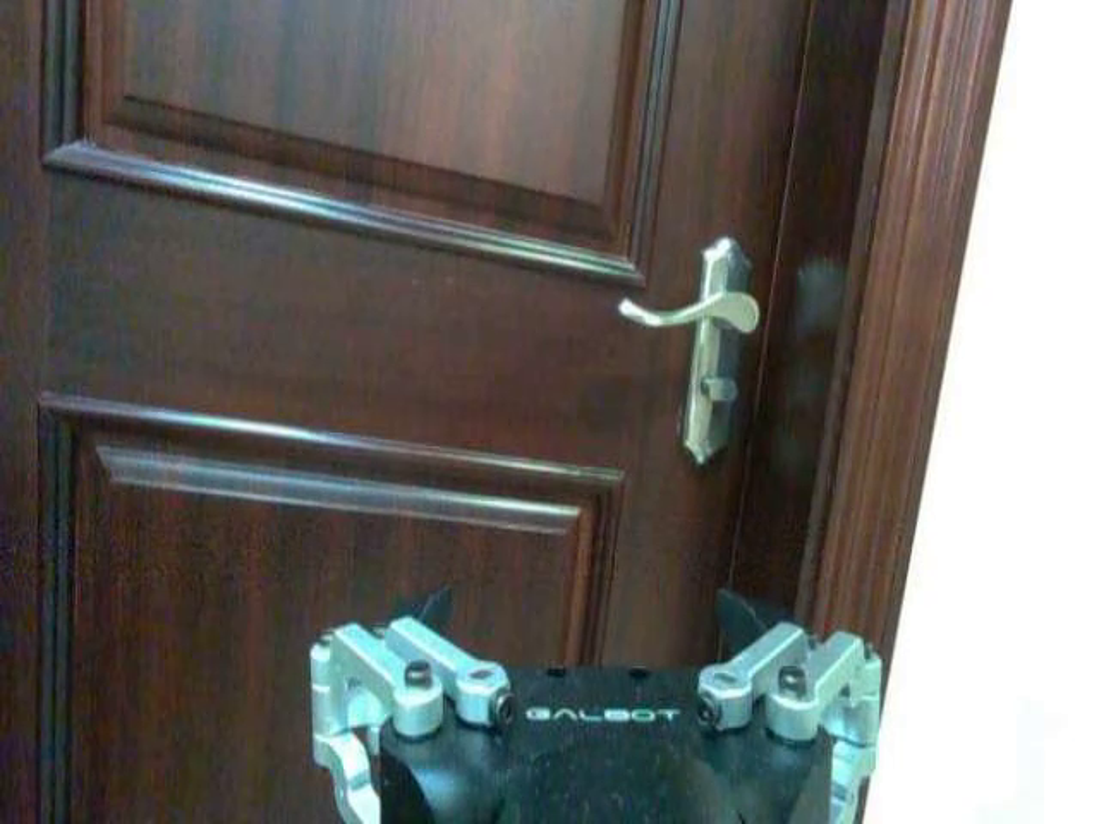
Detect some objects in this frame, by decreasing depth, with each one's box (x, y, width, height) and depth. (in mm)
1. silver door handle: [618, 237, 143, 228]; 424 mm
2. brown wooden door: [5, 0, 804, 821]; 423 mm

